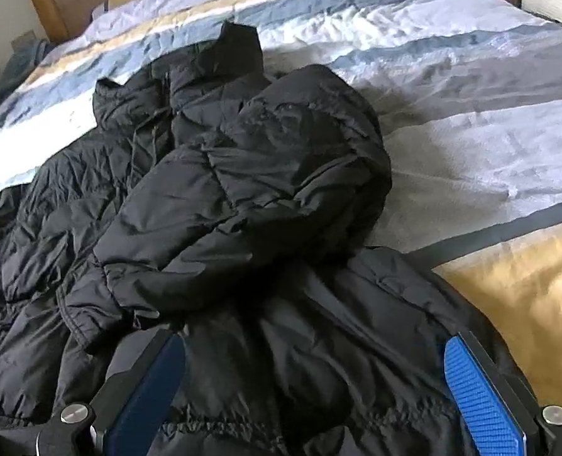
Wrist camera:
Please report the distance between the lens and the spot at pixel <184, 403>. [cm]
21.7 centimetres

Please report the distance between the lens and the spot at pixel <444, 349>. [cm]
22.4 centimetres

Please report the distance between the lens and the spot at pixel <141, 217>. [cm]
31.5 centimetres

Please report the distance between the lens and the spot at pixel <411, 276>. [cm]
26.1 centimetres

